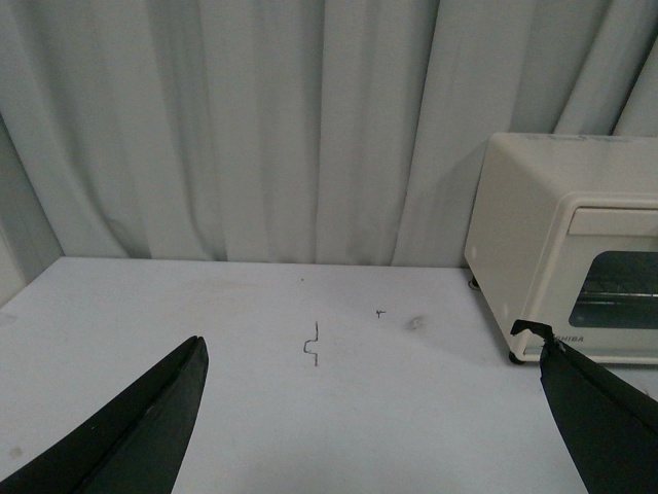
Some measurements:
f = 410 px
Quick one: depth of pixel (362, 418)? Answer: 37.8 centimeters.
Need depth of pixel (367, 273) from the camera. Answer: 58.0 centimeters.
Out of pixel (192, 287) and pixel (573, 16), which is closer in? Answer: Pixel (573, 16).
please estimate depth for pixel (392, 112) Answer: 46.4 centimeters.
